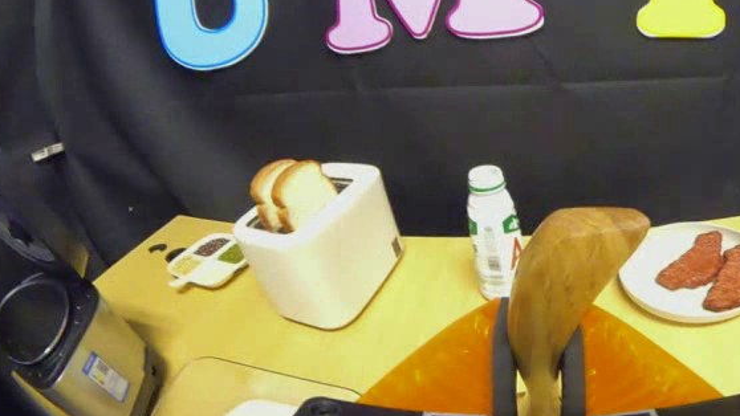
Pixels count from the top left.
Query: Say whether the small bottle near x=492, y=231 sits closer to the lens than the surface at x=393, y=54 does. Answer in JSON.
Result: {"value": true}
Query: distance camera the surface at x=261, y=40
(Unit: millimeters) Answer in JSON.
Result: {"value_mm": 740}
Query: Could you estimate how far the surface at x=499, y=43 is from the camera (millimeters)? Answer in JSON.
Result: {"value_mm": 612}
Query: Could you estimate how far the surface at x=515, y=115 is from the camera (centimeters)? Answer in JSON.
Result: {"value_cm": 67.1}
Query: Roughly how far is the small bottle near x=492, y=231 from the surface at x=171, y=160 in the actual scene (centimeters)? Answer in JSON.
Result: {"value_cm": 80.3}
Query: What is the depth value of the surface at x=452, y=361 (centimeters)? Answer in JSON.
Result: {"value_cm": 11.0}
